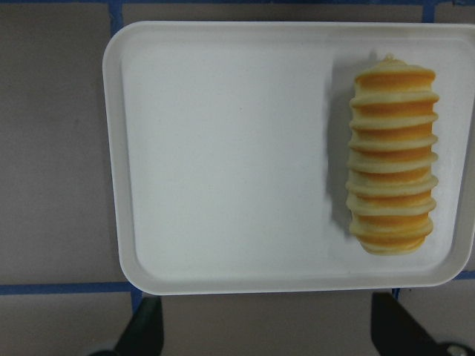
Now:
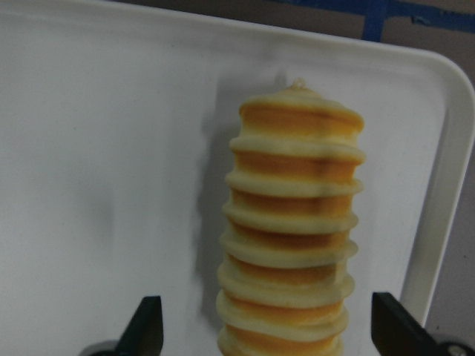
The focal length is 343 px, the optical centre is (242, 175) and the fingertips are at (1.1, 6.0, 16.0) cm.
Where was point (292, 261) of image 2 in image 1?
[404, 167]
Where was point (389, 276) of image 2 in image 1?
[452, 176]
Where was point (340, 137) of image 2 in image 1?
[425, 86]
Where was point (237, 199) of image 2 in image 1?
[363, 136]
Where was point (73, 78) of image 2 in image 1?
[236, 75]
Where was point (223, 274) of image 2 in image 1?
[354, 186]
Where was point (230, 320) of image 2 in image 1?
[364, 212]
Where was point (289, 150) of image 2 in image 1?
[399, 99]
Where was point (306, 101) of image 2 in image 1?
[403, 67]
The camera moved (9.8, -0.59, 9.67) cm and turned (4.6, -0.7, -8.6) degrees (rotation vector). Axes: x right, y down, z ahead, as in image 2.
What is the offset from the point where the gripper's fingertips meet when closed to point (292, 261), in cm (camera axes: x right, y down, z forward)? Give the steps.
Same point in image 1: (404, 167)
Lens distortion: small
Without the rotation = (404, 167) rotated by (-4.6, 0.7, 8.6) degrees = (407, 219)
Shift in x = 407 - 292 = 115 px
Pixels from centre = 407 - 242 = 165 px
Depth = (focal length × move right - pixels from centre × move ahead) / shift = (343 × 9.8 - 165 × 9.67) / 115 = (3361.4 - 1595.55) / 115 = 1765.85 / 115 = 15.4 cm
Right of the camera = (x - centre x) × depth / focal length = (292 - 242) × 15.4 / 343 = 2.2 cm
Down from the camera = (y - centre y) × depth / focal length = (261 - 175) × 15.4 / 343 = 3.9 cm
Offset = (right, down, depth) - fingertips = (2.2, 3.9, 15.4) - (1.1, 6.0, 16.0) = (1.1, -2.1, -0.6) cm
Between the fingers? no
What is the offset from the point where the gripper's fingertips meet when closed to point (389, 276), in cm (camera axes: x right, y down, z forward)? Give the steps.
Same point in image 1: (452, 176)
Lens distortion: small
Without the rotation = (452, 176) rotated by (-4.6, 0.7, 8.6) degrees = (455, 236)
Shift in x = 455 - 389 = 66 px
Pixels from centre = 455 - 242 = 213 px
Depth = (focal length × move right - pixels from centre × move ahead) / shift = (343 × 9.8 - 213 × 9.67) / 66 = (3361.4 - 2059.71) / 66 = 1301.69 / 66 = 19.7 cm
Right of the camera = (x - centre x) × depth / focal length = (389 - 242) × 19.7 / 343 = 8.4 cm
Down from the camera = (y - centre y) × depth / focal length = (276 - 175) × 19.7 / 343 = 5.8 cm
Offset = (right, down, depth) - fingertips = (8.4, 5.8, 19.7) - (1.1, 6.0, 16.0) = (7.3, -0.2, 3.7) cm
Between the fingers? no
